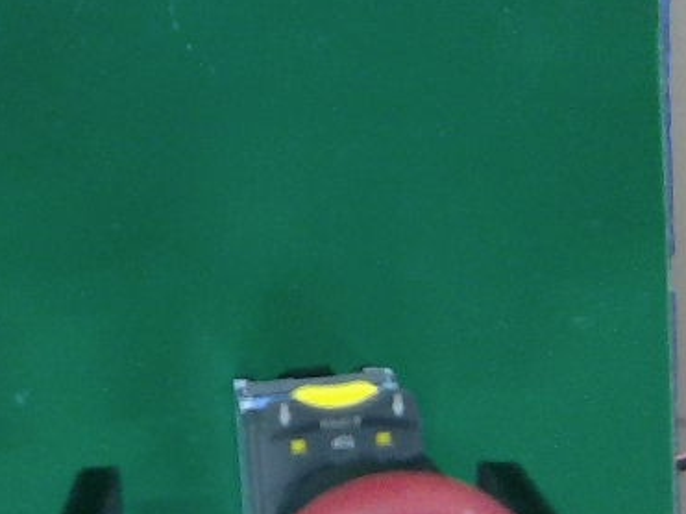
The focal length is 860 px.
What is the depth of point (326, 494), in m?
0.133
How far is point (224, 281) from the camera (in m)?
0.169
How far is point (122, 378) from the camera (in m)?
0.168
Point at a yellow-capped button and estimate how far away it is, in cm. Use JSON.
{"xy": [346, 394], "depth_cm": 15.5}
